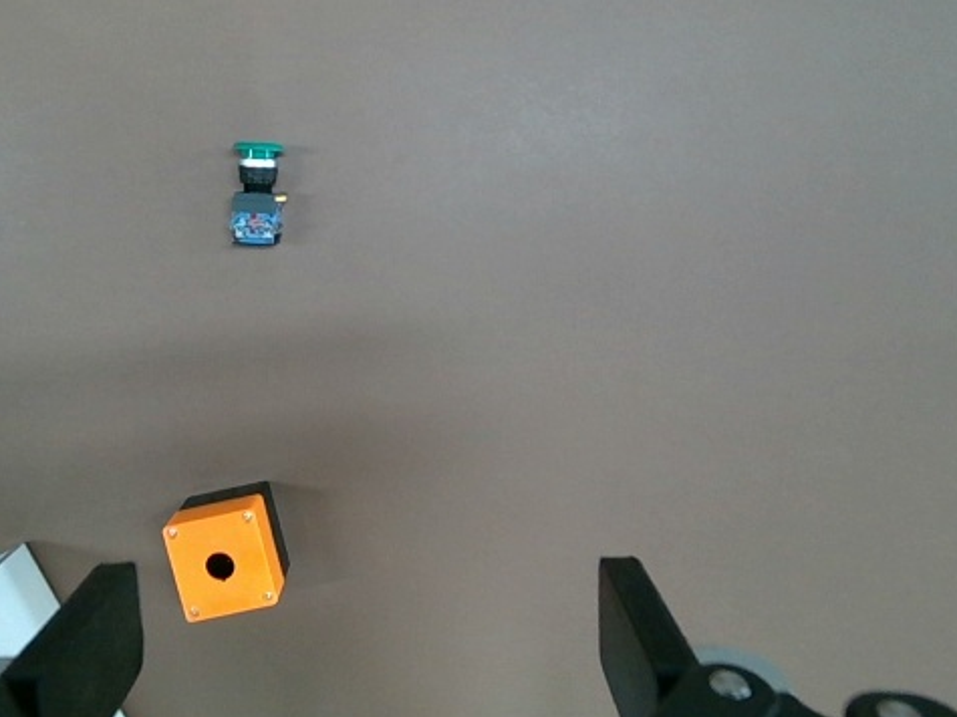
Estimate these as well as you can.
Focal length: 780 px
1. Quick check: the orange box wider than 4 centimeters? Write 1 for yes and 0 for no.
1
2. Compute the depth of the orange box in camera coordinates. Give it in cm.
59.4 centimeters
